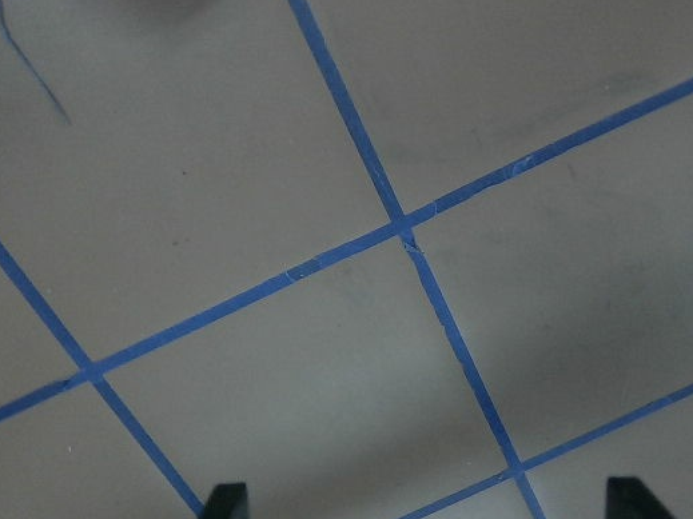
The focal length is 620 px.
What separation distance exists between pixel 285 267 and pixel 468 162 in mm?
142

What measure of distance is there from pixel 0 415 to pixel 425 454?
1.031 feet

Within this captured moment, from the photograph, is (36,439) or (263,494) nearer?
(36,439)

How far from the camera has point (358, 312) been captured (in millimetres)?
443

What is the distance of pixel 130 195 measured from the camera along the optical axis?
15.80 inches

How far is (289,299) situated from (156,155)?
0.128 m

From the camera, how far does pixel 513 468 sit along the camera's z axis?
1.653 feet

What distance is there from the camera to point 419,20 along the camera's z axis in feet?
1.233

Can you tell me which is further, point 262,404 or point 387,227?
point 262,404

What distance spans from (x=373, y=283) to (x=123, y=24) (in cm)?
22.2

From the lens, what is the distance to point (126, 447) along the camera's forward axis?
46.8cm

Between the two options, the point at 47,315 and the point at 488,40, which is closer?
the point at 488,40

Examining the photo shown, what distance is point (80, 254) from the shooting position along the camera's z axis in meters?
0.413

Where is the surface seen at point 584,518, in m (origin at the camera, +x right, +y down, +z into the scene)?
(0.208, 0.228, 0.530)

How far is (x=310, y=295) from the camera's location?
43.5 cm

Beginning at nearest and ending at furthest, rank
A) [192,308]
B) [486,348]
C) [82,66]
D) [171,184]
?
[82,66] < [171,184] < [192,308] < [486,348]

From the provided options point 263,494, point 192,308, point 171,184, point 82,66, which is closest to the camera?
point 82,66

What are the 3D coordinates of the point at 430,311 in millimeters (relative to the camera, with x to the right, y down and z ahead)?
(61, 38, 447)

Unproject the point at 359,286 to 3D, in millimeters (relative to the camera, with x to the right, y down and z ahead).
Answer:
(9, 19, 435)

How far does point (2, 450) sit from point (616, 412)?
47.1cm

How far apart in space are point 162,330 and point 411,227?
0.187 meters

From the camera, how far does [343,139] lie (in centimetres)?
39.8

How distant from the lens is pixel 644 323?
0.464 m
